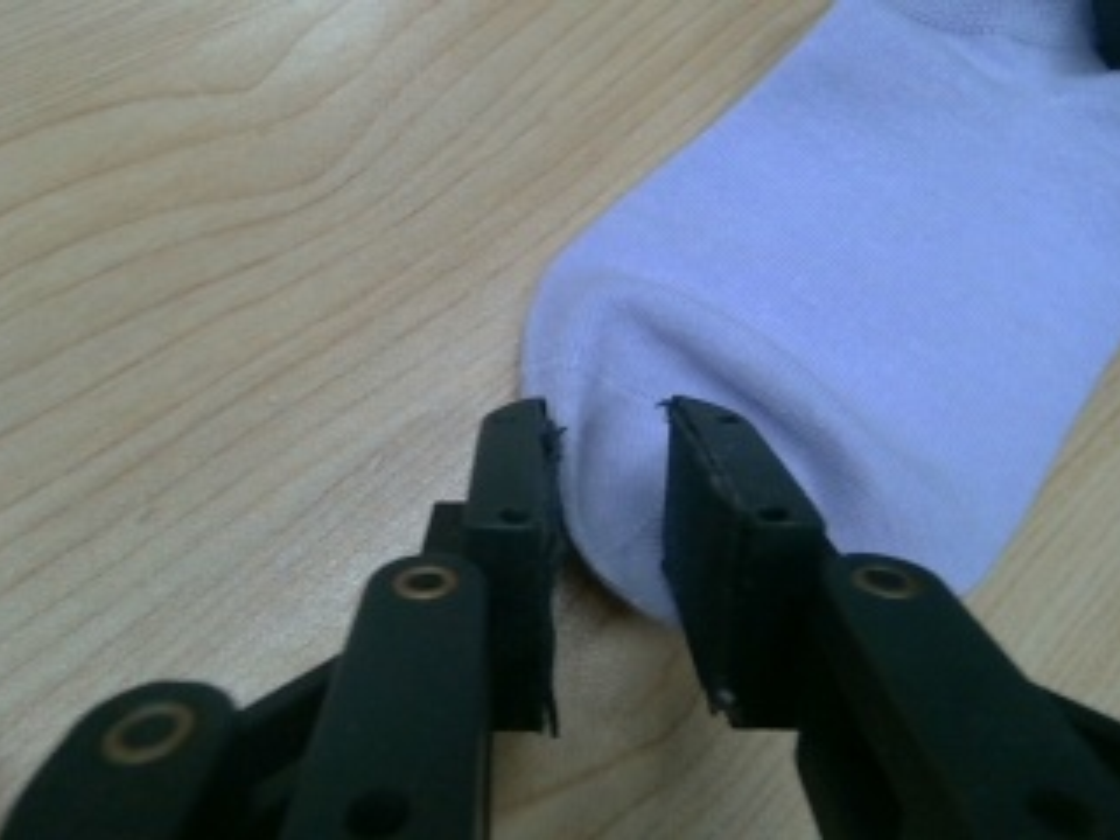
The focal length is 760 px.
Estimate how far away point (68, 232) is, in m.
0.123
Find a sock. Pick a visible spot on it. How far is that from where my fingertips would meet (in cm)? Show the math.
Where the fingertips would meet: pixel (596, 434), depth ≈ 11.2 cm
Sock: pixel (876, 274), depth ≈ 13.4 cm
Forward = object depth - fingertip depth = 13.4 - 11.2 = 2.2 cm
Right of the fingertips ≈ 5.2 cm
Down from the fingertips ≈ -2.8 cm
Straight-line distance = sqrt(forward^2 + right^2 + down^2) = sqrt(2.2^2 + 5.2^2 + (-2.8)^2) = 6.3 cm
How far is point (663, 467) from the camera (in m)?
0.097
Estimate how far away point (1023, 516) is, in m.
0.120
